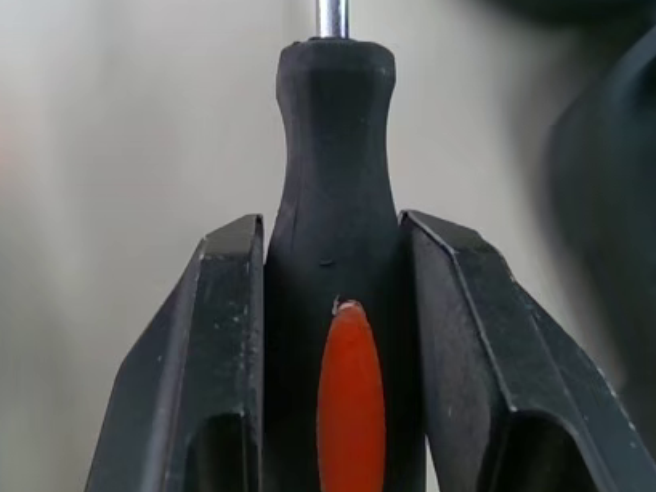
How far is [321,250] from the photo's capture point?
83 mm

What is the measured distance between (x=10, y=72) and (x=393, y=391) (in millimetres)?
90

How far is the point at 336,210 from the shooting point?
0.09 meters

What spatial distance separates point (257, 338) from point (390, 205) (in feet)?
0.10

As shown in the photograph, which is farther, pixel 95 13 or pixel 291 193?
pixel 95 13

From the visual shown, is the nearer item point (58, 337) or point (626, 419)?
point (626, 419)

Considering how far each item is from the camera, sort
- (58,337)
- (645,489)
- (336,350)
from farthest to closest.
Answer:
1. (58,337)
2. (336,350)
3. (645,489)

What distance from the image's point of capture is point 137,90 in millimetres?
117

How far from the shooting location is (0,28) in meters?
0.11

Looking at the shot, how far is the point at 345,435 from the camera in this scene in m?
0.08

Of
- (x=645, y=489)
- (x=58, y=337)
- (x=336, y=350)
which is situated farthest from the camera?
(x=58, y=337)

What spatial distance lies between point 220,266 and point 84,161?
50 millimetres

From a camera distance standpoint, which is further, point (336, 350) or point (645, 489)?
point (336, 350)

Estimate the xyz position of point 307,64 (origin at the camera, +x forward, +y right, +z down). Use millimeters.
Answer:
(91, -3, -27)

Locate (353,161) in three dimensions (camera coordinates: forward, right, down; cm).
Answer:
(8.8, 0.3, -1.2)

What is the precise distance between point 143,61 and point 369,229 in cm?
6.3

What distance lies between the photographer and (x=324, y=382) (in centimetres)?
8.1

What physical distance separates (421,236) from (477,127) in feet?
0.17

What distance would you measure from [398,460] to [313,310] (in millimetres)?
22

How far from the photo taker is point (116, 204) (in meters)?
0.11

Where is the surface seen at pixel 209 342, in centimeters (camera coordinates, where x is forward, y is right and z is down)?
(6.5, -1.2, 1.0)

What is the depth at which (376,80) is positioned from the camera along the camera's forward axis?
0.09 m

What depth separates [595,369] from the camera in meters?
0.07
